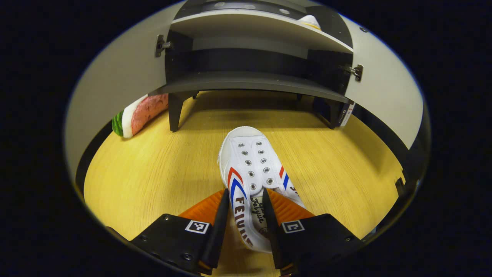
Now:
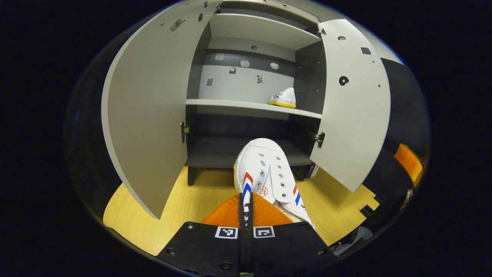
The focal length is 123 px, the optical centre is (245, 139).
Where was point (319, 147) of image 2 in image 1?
[357, 81]
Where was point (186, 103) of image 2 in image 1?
[173, 22]
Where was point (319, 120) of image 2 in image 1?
[350, 55]
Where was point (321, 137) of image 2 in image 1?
[358, 71]
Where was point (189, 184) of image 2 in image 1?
[172, 129]
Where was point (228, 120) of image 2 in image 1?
[232, 52]
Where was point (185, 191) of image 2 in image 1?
[166, 141]
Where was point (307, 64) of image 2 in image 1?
out of view
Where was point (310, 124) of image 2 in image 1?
[339, 58]
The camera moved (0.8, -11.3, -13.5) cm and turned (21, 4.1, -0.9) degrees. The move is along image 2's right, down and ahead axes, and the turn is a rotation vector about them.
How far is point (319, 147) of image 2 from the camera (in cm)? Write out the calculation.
In image 1: (357, 81)
Lens distortion: too large to triangulate
Depth by eye ≈ 38.1 cm
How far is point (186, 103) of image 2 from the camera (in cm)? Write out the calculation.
In image 1: (173, 22)
Lens distortion: too large to triangulate
Depth by eye ≈ 28.7 cm
